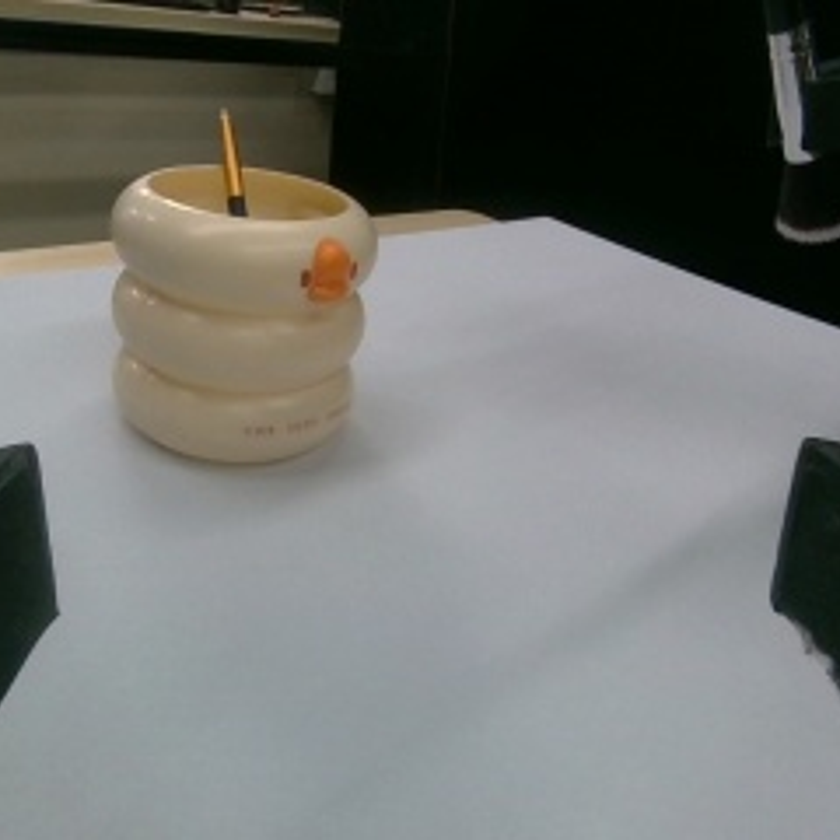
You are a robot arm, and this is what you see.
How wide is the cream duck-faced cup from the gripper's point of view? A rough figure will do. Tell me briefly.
Just about 10 centimeters.

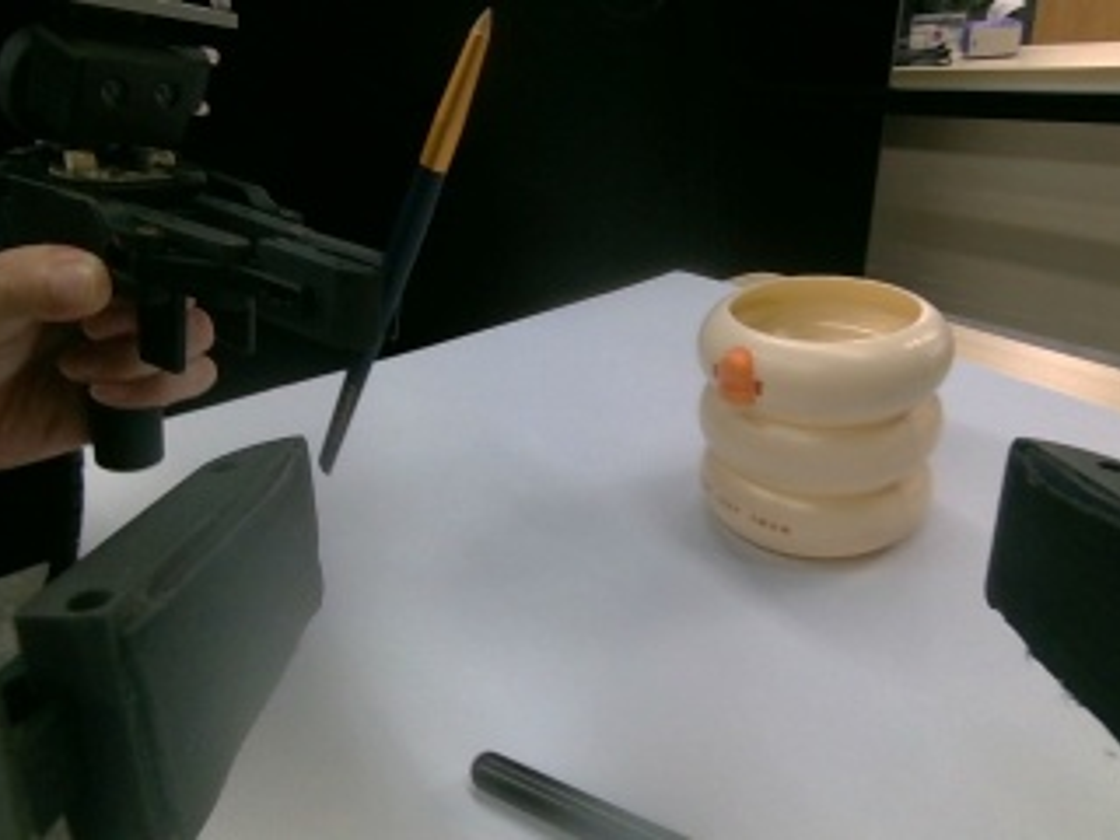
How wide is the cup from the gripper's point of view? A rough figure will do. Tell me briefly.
Just about 10 centimeters.

